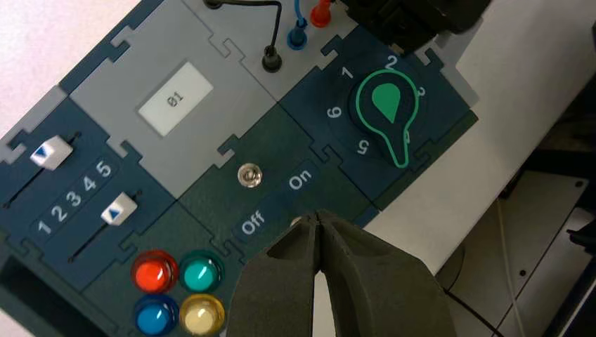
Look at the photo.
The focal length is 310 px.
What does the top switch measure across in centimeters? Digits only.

1.7

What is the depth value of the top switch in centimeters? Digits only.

21.7

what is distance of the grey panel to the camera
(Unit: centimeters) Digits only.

20.5

